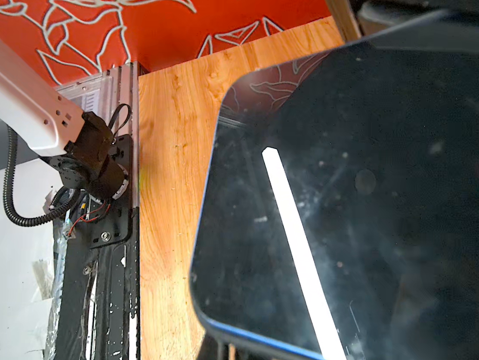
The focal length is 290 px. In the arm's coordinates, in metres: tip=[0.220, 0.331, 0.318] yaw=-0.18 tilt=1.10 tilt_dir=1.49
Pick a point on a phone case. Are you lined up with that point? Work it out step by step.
Phone case: pixel (230, 332)
Going straight down, the gripper lands at: (228, 317)
Offset right in the picture ≈ 0.006 m
Offset up in the picture ≈ -0.007 m
Picture right, in the arm's axes = (cos(yaw), sin(yaw)) = (cos(-0.18), sin(-0.18)) = (0.984, -0.179)
Picture up, in the arm's axes = (-sin(yaw), cos(yaw)) = (0.179, 0.984)
Move = offset right × picture right + offset up × picture up = 0.006 × (0.984, -0.179) + (-0.007) × (0.179, 0.984) = (0.005, -0.008) m
Target = tip + move = (0.220, 0.331) + (0.005, -0.008) = (0.225, 0.323) m
Distance to move = √(0.005² + (-0.008)²) = 0.009 m
Lined up (within 0.02 m)? 0.009 < 0.02, so yes
